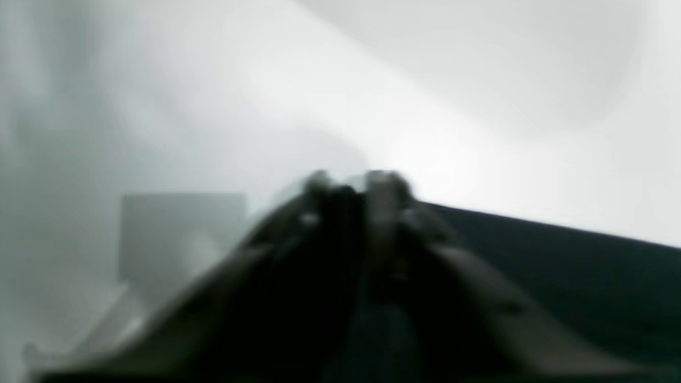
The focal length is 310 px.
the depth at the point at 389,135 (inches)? It's about 4.7 inches away.
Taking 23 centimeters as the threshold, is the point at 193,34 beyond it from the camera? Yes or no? No
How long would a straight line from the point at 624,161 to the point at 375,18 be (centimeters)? Somewhere around 10.9 centimeters.
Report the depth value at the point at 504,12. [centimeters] The point at 504,12 sits about 11.7 centimeters away.
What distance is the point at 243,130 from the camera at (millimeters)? Looks like 122 millimeters.
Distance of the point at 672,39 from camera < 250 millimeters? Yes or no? Yes
